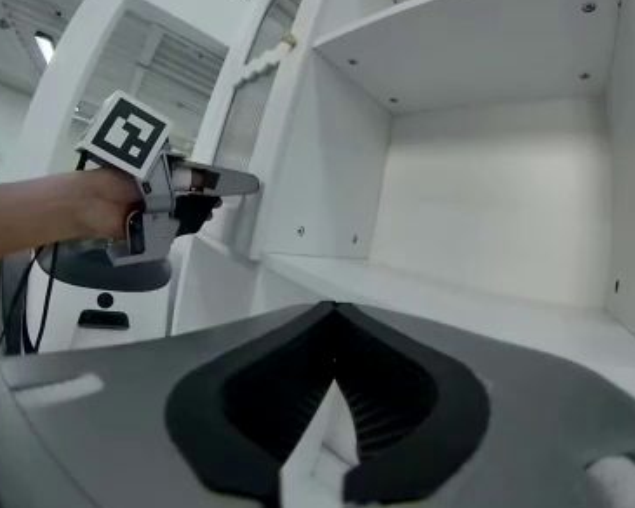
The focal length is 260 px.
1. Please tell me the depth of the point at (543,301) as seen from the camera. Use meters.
0.289
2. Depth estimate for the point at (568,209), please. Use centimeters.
26.2
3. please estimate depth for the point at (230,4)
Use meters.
1.212
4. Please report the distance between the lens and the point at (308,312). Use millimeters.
109
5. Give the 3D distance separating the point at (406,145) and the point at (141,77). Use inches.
124.6
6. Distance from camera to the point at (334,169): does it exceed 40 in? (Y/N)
N
